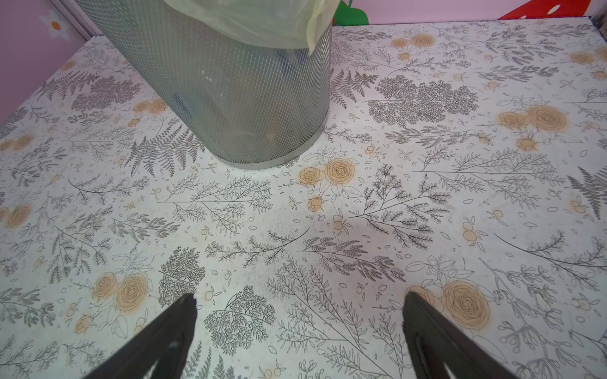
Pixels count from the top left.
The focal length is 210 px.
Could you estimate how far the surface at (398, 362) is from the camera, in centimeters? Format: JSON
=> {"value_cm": 19}
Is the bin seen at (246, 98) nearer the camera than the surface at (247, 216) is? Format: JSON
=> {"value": true}
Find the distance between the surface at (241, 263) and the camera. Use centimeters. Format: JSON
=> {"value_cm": 25}
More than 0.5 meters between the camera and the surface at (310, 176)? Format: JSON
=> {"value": false}
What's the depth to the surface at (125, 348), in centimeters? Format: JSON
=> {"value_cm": 6}
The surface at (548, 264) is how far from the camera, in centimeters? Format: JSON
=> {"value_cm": 21}
